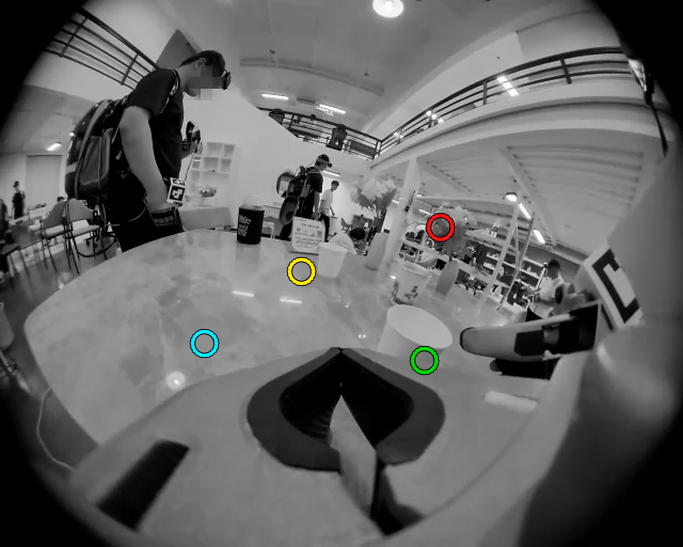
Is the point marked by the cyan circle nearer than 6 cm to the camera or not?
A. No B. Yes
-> A
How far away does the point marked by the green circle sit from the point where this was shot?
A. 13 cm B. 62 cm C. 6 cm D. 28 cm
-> A
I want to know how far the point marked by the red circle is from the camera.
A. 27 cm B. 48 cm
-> B
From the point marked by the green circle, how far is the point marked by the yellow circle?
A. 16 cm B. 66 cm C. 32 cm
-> C
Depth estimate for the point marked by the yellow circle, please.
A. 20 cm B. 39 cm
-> B
